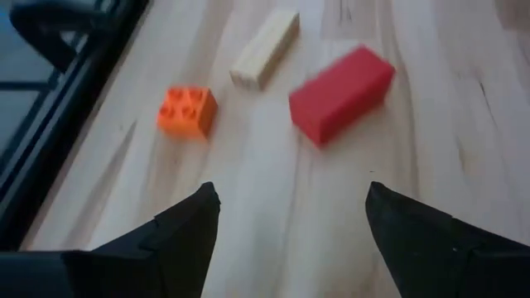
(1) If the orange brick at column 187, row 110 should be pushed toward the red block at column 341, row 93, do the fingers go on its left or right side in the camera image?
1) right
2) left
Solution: 2
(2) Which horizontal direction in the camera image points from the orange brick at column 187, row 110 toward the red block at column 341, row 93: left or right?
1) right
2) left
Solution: 1
